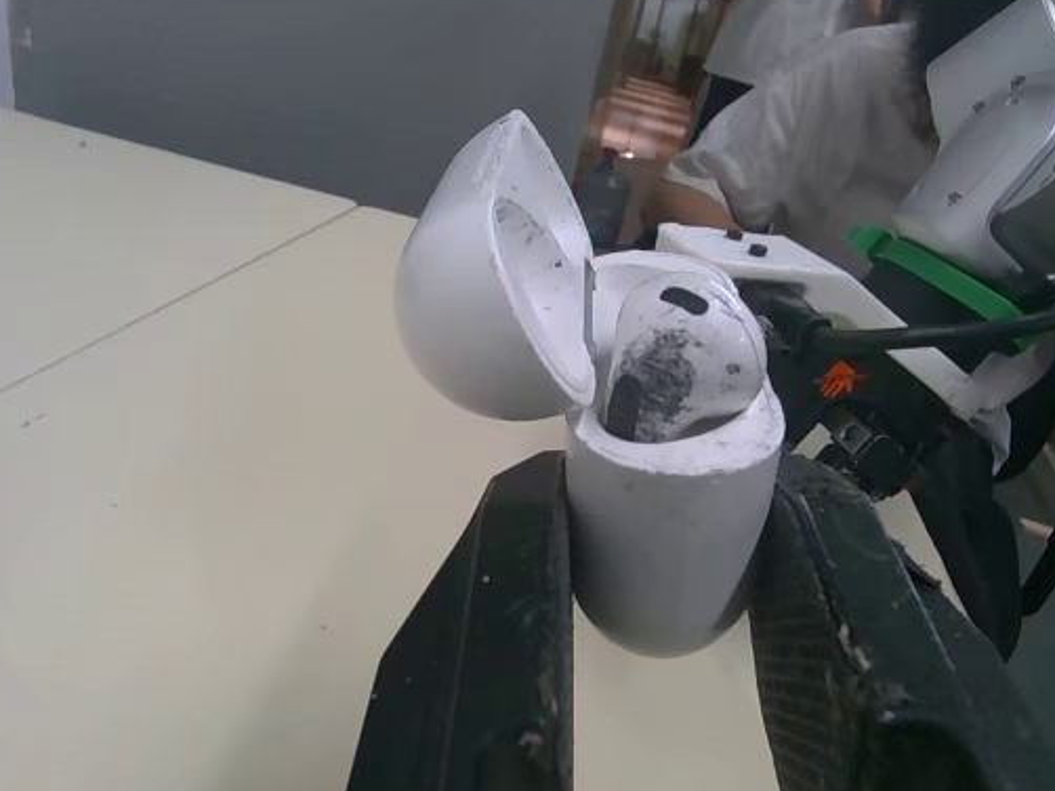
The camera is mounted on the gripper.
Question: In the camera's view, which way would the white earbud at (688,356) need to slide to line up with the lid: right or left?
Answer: left

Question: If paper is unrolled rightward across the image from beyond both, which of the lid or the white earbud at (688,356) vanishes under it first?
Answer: the lid

